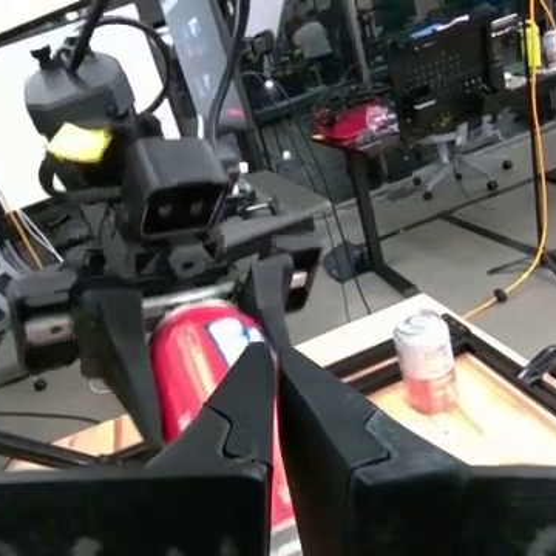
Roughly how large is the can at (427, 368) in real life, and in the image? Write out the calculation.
Real size ~ 12.9 cm
Edges: (417, 313), (436, 411)
Size in pixels = sqrt((436 - 417)**2 + (411 - 313)**2) = 100 px
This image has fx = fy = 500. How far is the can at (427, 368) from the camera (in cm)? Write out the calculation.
Depth = focal length * real size / size in pixels = 500 * 12.9 / 100 = 64.5 cm
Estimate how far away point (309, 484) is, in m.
0.077
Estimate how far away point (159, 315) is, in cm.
27.8
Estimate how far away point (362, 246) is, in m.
3.009
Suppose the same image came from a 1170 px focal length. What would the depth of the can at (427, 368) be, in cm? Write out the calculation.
Depth = focal length * real size / size in pixels = 1170 * 12.9 / 100 = 150.9 cm
